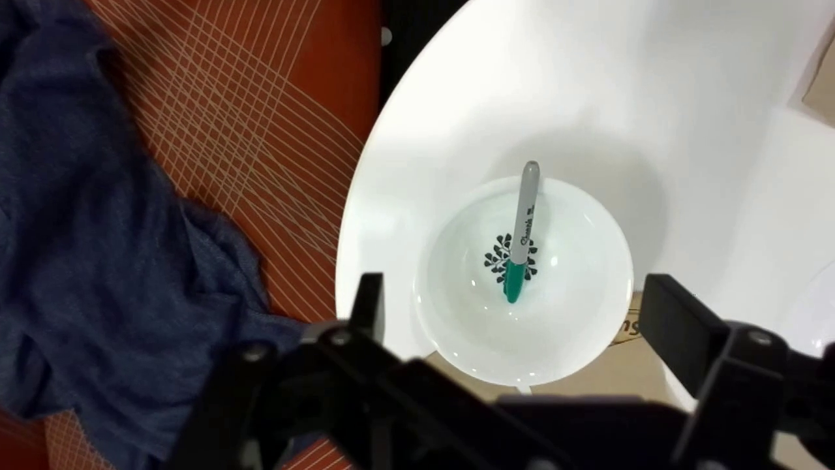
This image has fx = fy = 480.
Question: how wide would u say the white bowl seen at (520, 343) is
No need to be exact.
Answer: About 141mm

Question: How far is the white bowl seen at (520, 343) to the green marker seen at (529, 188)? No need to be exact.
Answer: About 127mm

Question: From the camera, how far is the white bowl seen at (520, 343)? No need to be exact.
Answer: About 359mm

